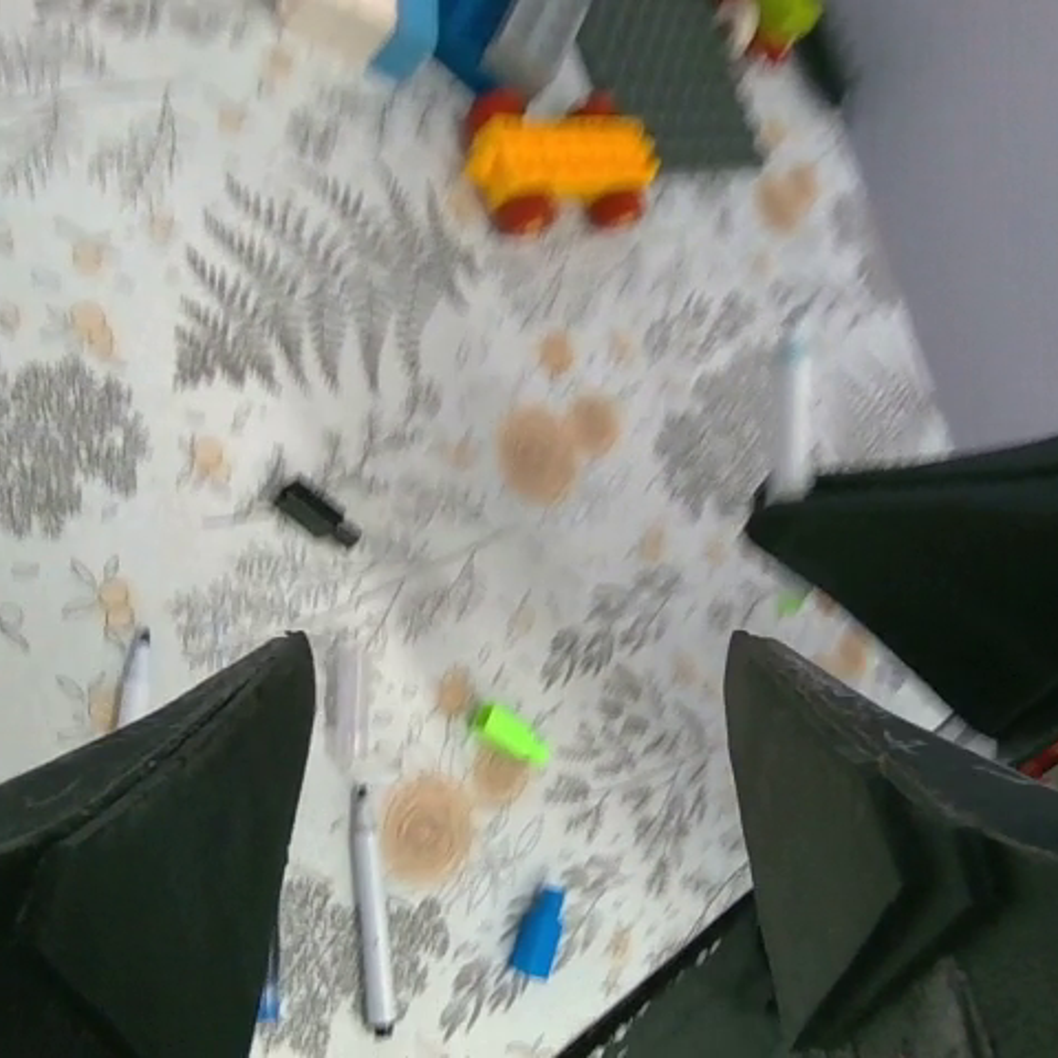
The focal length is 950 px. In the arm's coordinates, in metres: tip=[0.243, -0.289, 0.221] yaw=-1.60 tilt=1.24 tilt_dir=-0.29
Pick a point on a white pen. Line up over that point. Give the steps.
White pen: pixel (137, 682)
Where the gripper would land: (138, 734)
Gap right in the image ~ -0.003 m
Gap up in the image ~ 0.017 m
Image right, in the arm's axes = (cos(yaw), sin(yaw)) = (cos(-1.60), sin(-1.60)) = (-0.029, -1.000)
Image up, in the arm's axes = (-sin(yaw), cos(yaw)) = (1.000, -0.029)
Move = gap right * image right + gap up * image up = -0.003 * (-0.029, -1.000) + 0.017 * (1.000, -0.029) = (0.017, 0.003) m
New position = tip + move = (0.243, -0.289) + (0.017, 0.003) = (0.260, -0.286) m
Distance to move = sqrt(0.017**2 + 0.003**2) = 0.017 m
Already lined up (within 0.02 m)? 0.017 < 0.02, so yes
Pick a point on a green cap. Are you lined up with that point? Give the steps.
Green cap: pixel (501, 726)
Where the gripper would land: (138, 734)
Gap right in the image ~ 0.138 m
Gap up in the image ~ 0.010 m
Image right, in the arm's axes = (cos(yaw), sin(yaw)) = (cos(-1.60), sin(-1.60)) = (-0.029, -1.000)
Image up, in the arm's axes = (-sin(yaw), cos(yaw)) = (1.000, -0.029)
Move = gap right * image right + gap up * image up = 0.138 * (-0.029, -1.000) + 0.010 * (1.000, -0.029) = (0.006, -0.138) m
New position = tip + move = (0.243, -0.289) + (0.006, -0.138) = (0.249, -0.427) m
Distance to move = sqrt(0.006**2 + (-0.138)**2) = 0.138 m
Lined up (within 0.02 m)? 0.138 >= 0.02, so no
